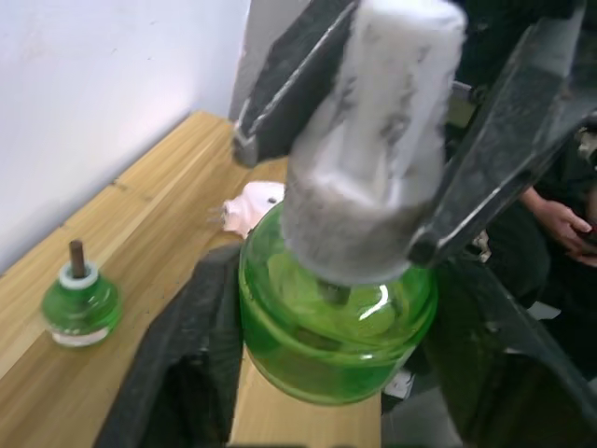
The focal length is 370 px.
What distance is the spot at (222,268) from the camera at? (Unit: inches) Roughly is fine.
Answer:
Estimated at 3 in.
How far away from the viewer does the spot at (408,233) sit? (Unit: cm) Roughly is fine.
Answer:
The depth is 6 cm.
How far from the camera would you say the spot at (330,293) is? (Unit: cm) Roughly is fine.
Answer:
7 cm.
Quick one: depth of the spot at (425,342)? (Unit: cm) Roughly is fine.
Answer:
Maybe 8 cm.
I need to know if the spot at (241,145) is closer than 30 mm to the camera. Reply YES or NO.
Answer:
NO
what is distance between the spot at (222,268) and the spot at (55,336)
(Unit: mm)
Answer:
It comes to 222 mm.
